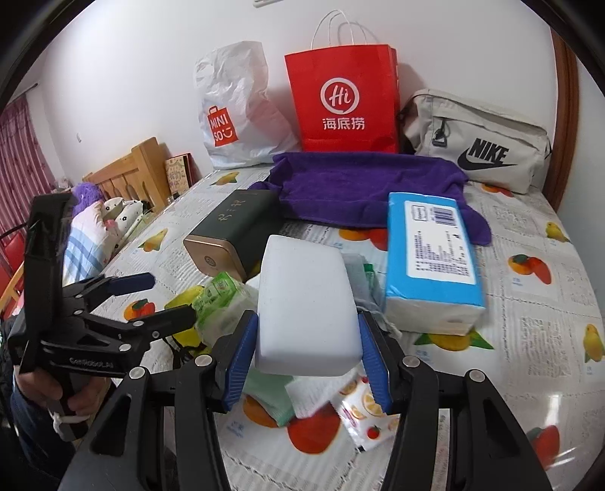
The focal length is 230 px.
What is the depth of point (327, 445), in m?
0.137
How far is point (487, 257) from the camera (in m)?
0.243
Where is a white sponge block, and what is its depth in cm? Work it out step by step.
Location: (307, 312)
Edge pixels: (258, 303), (355, 309)
Apparent span = sqrt((355 - 258)^2 + (309 - 303)^2) = 97 px
True span ≈ 5.1 cm
Depth = focal length * true span / apparent span = 230 * 5.1 / 97 = 12.1 cm
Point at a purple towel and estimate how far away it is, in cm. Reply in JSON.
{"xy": [335, 188], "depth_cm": 40.2}
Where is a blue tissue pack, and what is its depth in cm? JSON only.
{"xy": [433, 292], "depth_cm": 16.2}
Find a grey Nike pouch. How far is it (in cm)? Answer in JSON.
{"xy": [486, 152], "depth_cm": 32.7}
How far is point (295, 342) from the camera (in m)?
0.103
